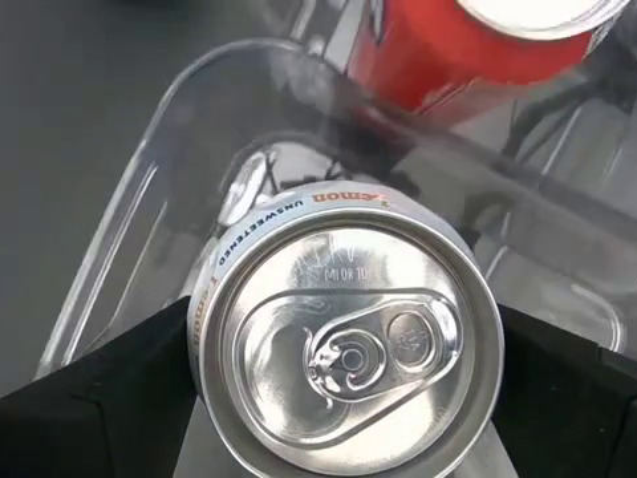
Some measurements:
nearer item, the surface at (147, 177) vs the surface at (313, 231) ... The surface at (313, 231)
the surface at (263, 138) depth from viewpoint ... 22.5 cm
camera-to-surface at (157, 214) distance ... 22.7 cm
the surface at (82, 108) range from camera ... 22.1 cm
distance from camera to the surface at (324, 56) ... 22.4 cm
